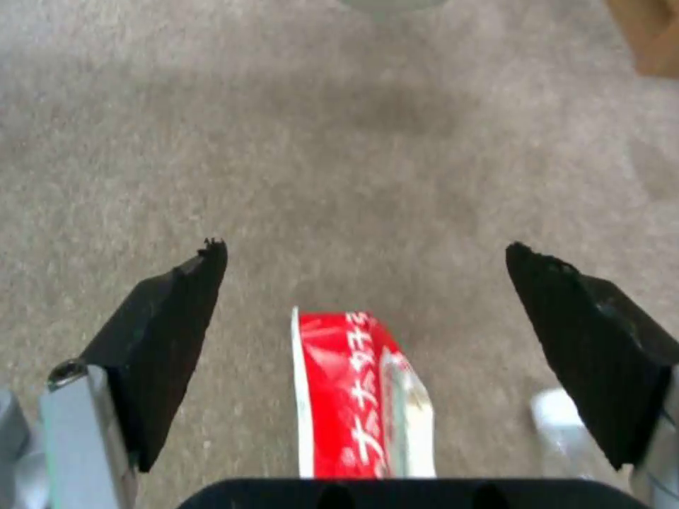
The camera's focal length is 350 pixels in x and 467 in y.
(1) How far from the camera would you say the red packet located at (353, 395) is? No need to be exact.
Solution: Roughly 0.23 m.
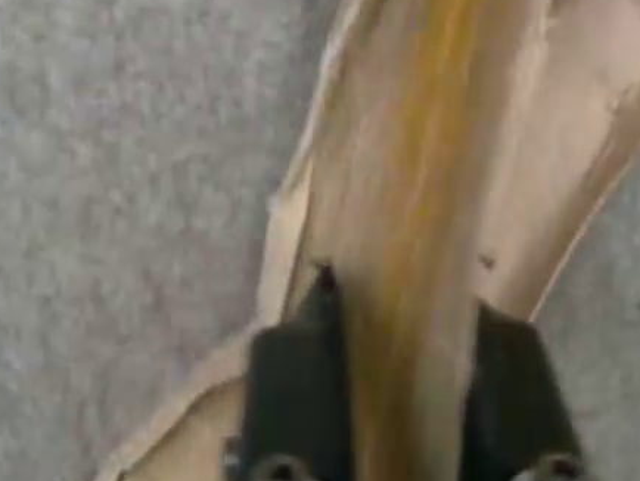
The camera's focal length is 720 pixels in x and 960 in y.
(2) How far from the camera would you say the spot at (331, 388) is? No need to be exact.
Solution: Roughly 0.10 m.
